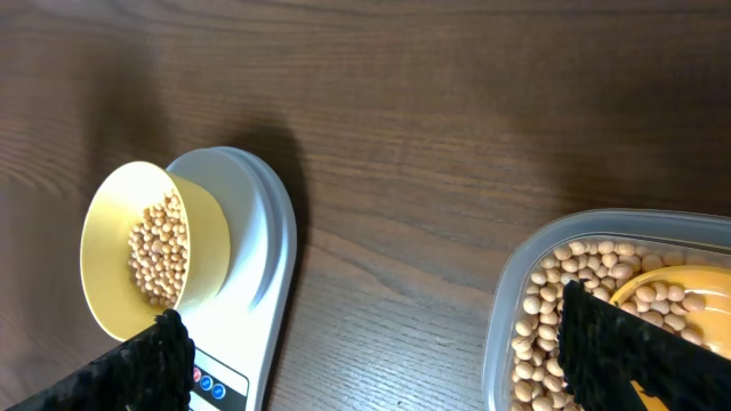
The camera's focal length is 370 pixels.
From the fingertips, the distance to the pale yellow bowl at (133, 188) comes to 247mm.
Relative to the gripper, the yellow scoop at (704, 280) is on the right.
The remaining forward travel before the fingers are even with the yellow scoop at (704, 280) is 40mm.
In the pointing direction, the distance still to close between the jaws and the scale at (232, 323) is 143mm.
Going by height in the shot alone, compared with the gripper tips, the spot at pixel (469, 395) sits lower.
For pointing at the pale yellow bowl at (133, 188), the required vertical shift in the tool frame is down.
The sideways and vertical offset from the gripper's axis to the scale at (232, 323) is 98mm to the left and 127mm down.
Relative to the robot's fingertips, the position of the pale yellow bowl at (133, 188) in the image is higher.
